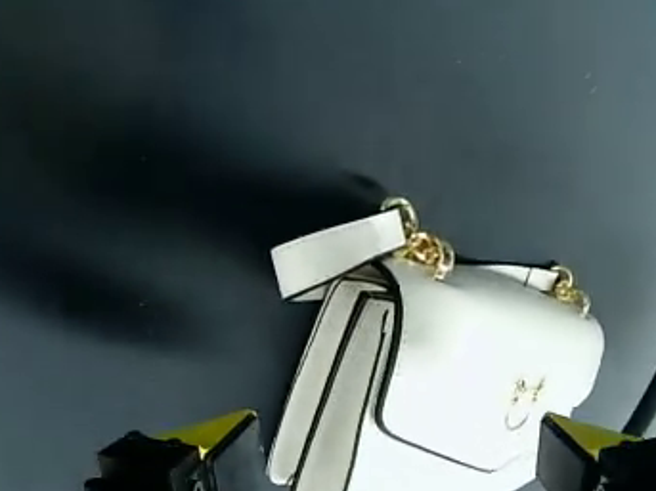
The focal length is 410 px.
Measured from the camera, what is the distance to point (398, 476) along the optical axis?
156 mm

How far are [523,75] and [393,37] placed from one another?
8.7 cm

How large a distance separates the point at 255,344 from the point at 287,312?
2.1 centimetres

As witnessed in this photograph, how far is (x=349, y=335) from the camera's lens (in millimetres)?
162

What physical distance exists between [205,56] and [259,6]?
2.8cm

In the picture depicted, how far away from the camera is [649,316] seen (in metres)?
0.401

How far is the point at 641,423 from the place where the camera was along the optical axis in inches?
30.27

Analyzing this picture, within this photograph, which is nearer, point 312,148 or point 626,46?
point 312,148

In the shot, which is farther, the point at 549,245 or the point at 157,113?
the point at 549,245

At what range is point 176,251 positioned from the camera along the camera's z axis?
0.487ft

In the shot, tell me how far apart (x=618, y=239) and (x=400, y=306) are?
27.7cm

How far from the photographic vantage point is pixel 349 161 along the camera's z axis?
0.553 feet

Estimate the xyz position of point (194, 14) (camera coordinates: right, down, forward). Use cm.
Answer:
(-5.2, -8.4, 12.5)

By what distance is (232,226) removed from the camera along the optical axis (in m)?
0.155

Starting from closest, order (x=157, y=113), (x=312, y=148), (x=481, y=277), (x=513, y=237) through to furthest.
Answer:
(x=157, y=113), (x=312, y=148), (x=481, y=277), (x=513, y=237)

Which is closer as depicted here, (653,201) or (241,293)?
(241,293)

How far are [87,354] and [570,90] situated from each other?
0.300 meters

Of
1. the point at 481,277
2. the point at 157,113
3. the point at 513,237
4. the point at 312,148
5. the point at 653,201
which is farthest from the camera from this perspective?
the point at 653,201

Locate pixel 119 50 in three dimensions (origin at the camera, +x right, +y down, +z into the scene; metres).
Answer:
(-0.077, -0.069, 0.118)

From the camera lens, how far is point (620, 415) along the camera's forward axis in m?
0.479

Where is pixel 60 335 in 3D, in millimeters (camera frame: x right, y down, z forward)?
(-110, 32, 134)

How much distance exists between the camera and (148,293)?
148mm

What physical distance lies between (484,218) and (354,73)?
10.9 centimetres
